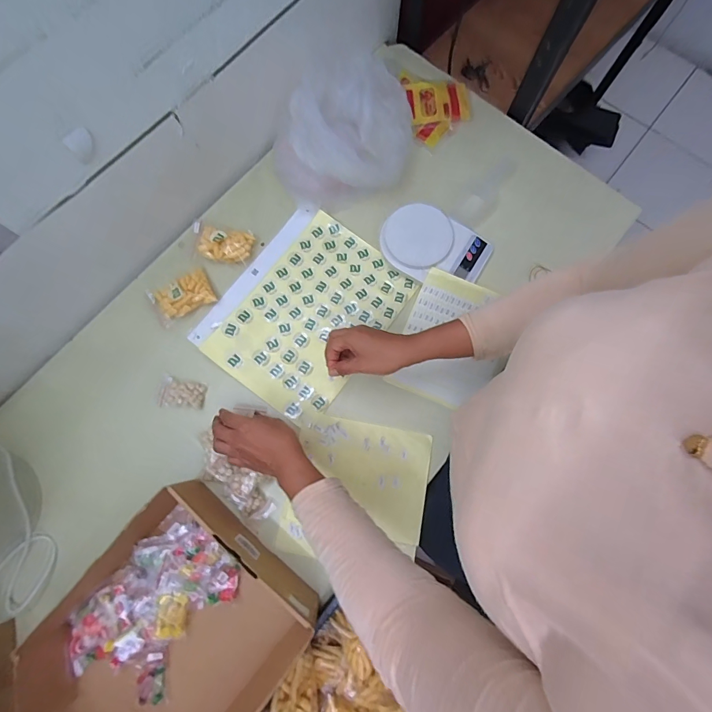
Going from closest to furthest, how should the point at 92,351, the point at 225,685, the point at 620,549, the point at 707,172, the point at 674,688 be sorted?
1. the point at 674,688
2. the point at 620,549
3. the point at 225,685
4. the point at 92,351
5. the point at 707,172

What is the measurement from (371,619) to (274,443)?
227 mm

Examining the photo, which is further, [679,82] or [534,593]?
[679,82]

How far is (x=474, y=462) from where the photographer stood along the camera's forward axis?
297 millimetres

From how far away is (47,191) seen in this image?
457 millimetres

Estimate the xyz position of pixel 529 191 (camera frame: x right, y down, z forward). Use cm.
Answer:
(33.1, -31.4, 72.3)

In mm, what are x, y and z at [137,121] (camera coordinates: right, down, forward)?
(-280, -300, 486)

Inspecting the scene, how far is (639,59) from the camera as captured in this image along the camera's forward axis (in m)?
1.49

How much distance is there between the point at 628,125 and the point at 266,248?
1.81m

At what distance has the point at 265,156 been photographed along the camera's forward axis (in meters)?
0.68

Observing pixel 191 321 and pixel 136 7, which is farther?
pixel 191 321

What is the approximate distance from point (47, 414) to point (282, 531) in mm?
415

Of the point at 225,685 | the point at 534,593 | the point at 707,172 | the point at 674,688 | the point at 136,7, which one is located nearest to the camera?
the point at 674,688

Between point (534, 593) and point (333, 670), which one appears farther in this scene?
point (333, 670)

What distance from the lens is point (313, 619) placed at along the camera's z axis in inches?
19.13

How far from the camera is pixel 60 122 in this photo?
0.43 metres

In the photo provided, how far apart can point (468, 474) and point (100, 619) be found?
569 millimetres

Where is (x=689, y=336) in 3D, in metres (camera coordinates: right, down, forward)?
(0.171, -0.010, 0.195)

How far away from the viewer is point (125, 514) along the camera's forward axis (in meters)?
0.58

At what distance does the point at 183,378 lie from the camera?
0.63 metres

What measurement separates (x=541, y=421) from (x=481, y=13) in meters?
1.15

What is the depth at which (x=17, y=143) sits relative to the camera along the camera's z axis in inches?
16.08

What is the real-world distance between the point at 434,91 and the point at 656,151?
1417 mm
